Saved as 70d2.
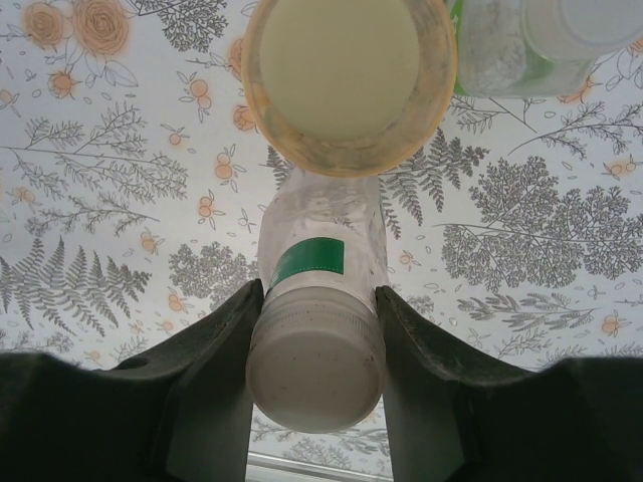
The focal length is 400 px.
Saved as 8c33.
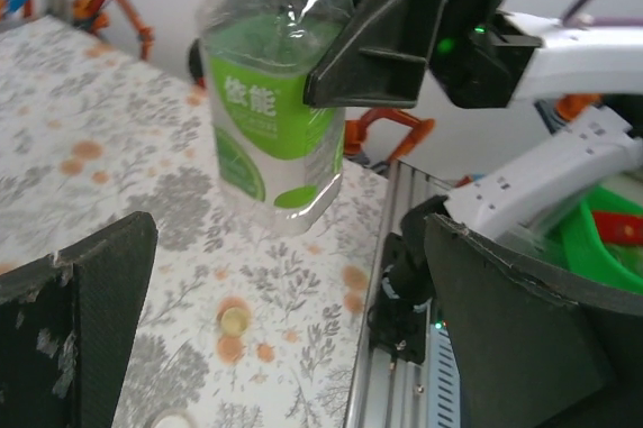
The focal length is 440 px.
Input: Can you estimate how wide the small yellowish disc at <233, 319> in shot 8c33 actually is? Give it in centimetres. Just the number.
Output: 3.3
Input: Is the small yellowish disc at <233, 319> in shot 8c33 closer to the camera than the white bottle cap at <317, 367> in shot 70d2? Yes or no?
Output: No.
